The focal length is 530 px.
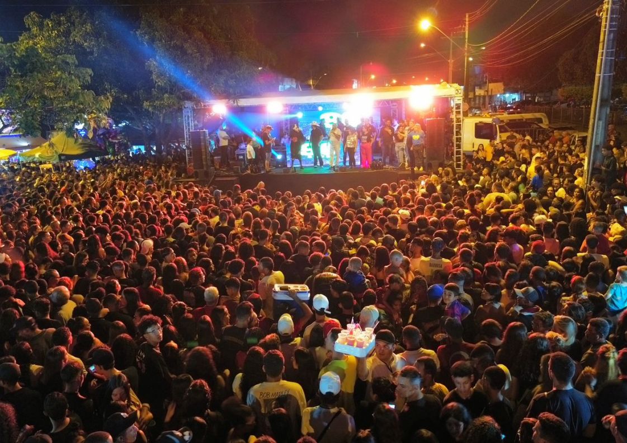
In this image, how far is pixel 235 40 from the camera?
73.1 feet

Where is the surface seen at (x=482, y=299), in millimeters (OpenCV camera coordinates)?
(1751, 809, 5512)

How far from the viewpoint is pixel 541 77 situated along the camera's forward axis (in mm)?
47219

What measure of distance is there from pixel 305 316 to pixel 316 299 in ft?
2.36

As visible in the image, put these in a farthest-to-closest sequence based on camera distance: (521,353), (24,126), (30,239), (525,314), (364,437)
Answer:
(24,126) → (30,239) → (525,314) → (521,353) → (364,437)

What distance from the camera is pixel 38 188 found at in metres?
13.0

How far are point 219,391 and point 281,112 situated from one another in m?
18.9

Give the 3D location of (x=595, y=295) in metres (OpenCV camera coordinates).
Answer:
(2.78, 0.73, 5.24)

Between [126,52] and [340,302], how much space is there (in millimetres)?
18029

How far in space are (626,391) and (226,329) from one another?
3.12 metres

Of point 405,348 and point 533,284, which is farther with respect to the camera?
point 533,284

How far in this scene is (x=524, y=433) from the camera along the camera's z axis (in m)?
3.23

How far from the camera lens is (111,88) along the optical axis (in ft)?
68.5

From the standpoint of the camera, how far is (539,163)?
13.2 metres

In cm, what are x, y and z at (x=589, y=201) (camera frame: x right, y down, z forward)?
(539, -40, 1039)

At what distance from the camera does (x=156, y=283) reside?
648cm

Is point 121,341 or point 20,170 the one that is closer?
point 121,341

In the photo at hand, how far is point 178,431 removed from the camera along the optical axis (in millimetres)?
3309

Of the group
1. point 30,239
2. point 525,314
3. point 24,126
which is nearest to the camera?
point 525,314

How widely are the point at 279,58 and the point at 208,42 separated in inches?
750

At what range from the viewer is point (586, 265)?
20.3 ft

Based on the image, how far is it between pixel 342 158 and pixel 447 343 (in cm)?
1642

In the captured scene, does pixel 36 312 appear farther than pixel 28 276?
No
